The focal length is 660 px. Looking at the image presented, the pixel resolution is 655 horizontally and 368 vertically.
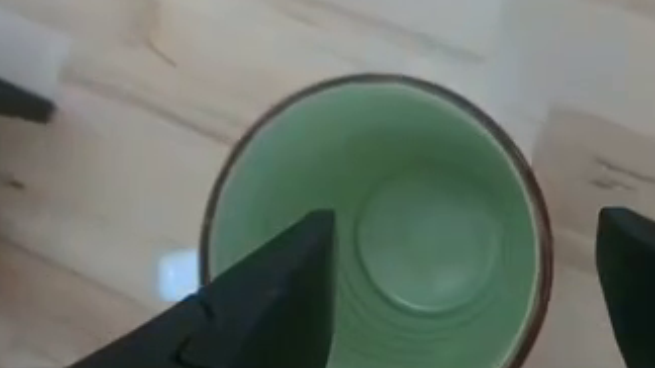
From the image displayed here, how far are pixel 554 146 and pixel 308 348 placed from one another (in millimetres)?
187

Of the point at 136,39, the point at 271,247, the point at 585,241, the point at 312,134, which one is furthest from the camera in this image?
the point at 136,39

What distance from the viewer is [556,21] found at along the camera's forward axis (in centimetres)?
25.0

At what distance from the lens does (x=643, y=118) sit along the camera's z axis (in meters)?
0.24

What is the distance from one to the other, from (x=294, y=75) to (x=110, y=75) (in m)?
0.09

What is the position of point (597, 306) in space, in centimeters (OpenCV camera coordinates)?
(10.2, 4.6, 24.2)

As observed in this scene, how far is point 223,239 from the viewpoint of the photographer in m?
0.18

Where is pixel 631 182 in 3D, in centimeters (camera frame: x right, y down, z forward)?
(11.6, 0.0, 23.9)

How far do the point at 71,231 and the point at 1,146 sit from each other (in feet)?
0.19

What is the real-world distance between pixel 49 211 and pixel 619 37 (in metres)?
0.26

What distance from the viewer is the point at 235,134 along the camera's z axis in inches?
11.47

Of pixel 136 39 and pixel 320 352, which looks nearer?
pixel 320 352

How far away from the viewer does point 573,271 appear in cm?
24.5

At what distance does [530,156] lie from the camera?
252 millimetres

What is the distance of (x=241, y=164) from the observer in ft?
0.59

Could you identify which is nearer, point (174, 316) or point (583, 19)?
point (174, 316)

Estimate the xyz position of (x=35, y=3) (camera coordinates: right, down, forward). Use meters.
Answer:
(-0.141, -0.089, 0.328)

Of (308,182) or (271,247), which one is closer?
(271,247)

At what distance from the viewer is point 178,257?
0.30 m

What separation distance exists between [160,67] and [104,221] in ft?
0.24

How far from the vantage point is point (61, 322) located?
31.2 cm

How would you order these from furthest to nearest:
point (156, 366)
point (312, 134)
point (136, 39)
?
point (136, 39)
point (312, 134)
point (156, 366)

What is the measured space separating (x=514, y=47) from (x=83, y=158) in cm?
20.0
